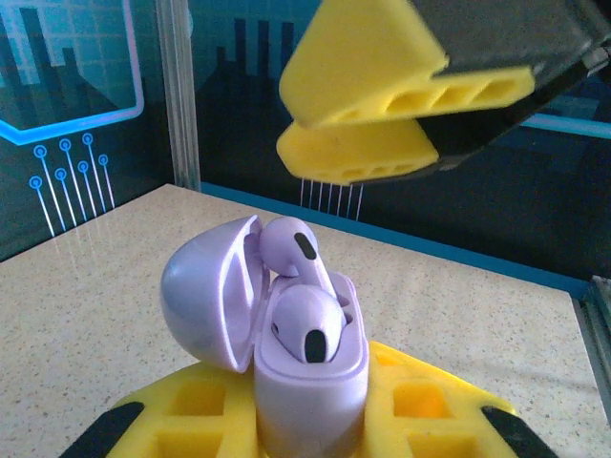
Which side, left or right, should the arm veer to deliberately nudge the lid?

left

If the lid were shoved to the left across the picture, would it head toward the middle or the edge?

the edge

